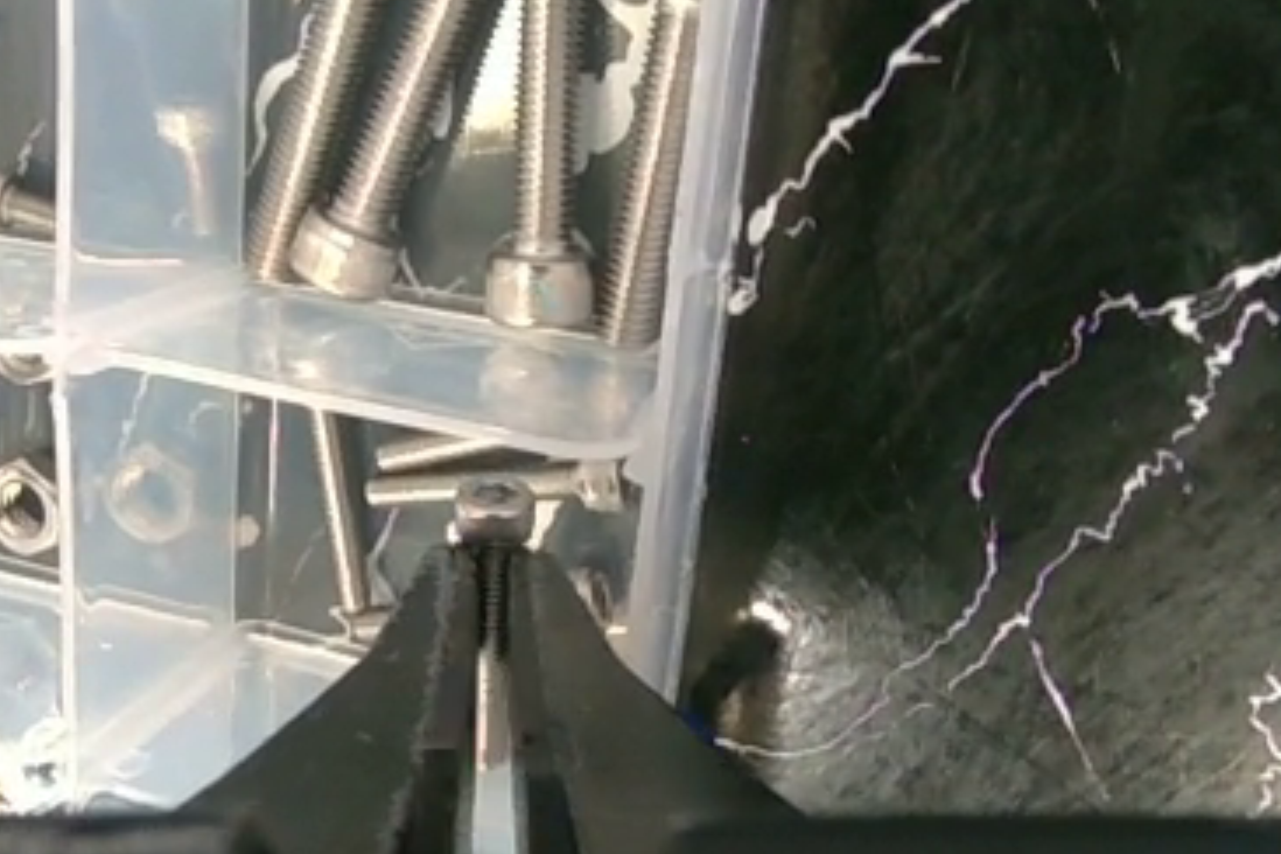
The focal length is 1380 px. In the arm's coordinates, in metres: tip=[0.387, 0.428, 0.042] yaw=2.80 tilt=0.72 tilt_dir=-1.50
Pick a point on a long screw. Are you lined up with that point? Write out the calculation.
Long screw: at (628, 316)
Where the gripper would land, going straight down: (492, 576)
Offset right in the image ≈ 0.011 m
Offset up in the image ≈ 0.027 m
Image right, in the arm's axes = (cos(yaw), sin(yaw)) = (cos(2.80), sin(2.80)) = (-0.942, 0.335)
Image up, in the arm's axes = (-sin(yaw), cos(yaw)) = (-0.335, -0.942)
Move = offset right * image right + offset up * image up = 0.011 * (-0.942, 0.335) + 0.027 * (-0.335, -0.942) = (-0.019, -0.022) m
New position = tip + move = (0.387, 0.428) + (-0.019, -0.022) = (0.368, 0.406) m
Distance to move = sqrt((-0.019)^2 + (-0.022)^2) = 0.029 m
Lined up (within 0.02 m)? 0.029 >= 0.02, so no
